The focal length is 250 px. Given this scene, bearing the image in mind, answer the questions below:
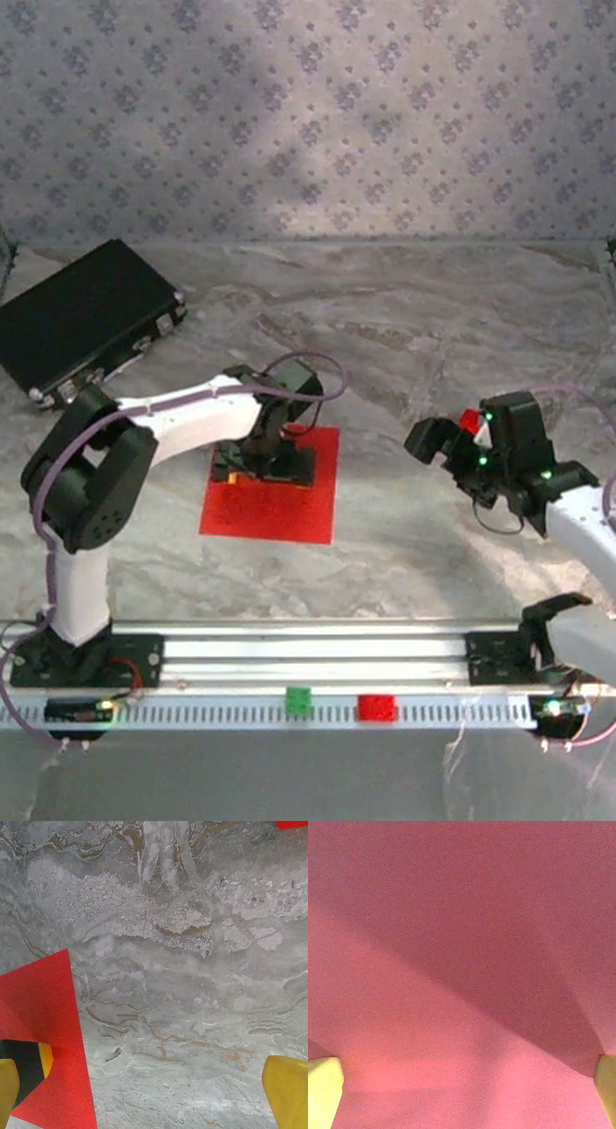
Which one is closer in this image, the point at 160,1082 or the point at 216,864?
the point at 216,864

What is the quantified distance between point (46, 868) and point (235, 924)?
20.5 cm

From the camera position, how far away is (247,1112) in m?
0.15

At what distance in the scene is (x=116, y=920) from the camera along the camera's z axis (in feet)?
0.65

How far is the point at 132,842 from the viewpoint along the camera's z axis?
0.601ft

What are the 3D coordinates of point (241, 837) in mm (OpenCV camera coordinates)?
(48, -76, 140)

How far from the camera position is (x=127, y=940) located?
0.19 metres

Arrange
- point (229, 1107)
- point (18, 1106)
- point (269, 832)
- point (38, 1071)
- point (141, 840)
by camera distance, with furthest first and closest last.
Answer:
point (18, 1106)
point (38, 1071)
point (141, 840)
point (229, 1107)
point (269, 832)

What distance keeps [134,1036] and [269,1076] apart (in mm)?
119

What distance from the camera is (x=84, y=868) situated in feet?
0.71

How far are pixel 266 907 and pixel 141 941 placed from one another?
0.280 feet

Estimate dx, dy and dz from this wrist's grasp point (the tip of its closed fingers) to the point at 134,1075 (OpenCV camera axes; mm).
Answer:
(-11, 45, 106)

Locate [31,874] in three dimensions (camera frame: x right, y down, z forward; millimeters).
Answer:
(-135, -112, 267)

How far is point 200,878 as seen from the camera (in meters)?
0.16

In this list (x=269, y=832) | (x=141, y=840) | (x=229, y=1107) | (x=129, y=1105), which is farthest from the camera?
(x=129, y=1105)

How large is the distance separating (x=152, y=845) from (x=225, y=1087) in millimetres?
166

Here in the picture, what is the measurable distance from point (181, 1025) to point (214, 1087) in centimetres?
4.3

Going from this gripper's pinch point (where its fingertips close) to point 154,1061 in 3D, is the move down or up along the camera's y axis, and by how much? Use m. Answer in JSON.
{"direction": "down", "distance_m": 0.029}

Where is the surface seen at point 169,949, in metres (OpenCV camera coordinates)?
(0.010, -0.018, 0.172)

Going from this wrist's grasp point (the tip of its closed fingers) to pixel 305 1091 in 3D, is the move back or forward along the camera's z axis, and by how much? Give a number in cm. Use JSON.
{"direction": "back", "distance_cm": 1.8}

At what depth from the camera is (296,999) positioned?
131 millimetres

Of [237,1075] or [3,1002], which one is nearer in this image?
[237,1075]

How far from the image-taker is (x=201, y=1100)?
16.6 cm

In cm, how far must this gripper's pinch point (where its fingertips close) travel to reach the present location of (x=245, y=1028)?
7.8

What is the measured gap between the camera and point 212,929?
0.15 metres

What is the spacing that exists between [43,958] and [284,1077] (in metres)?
0.25

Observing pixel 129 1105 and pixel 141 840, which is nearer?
pixel 141 840
